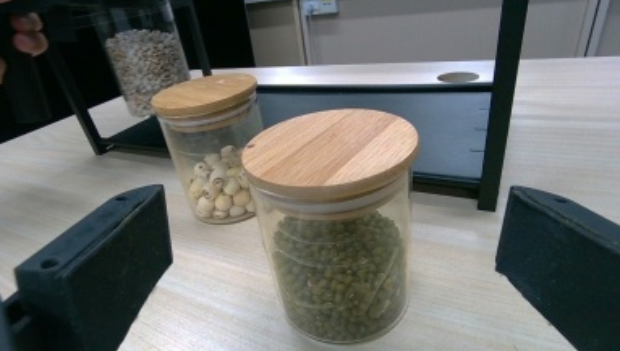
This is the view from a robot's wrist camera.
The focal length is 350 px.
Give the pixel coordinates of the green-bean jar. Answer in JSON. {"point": [334, 222]}
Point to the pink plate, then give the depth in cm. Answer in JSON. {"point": null, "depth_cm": null}
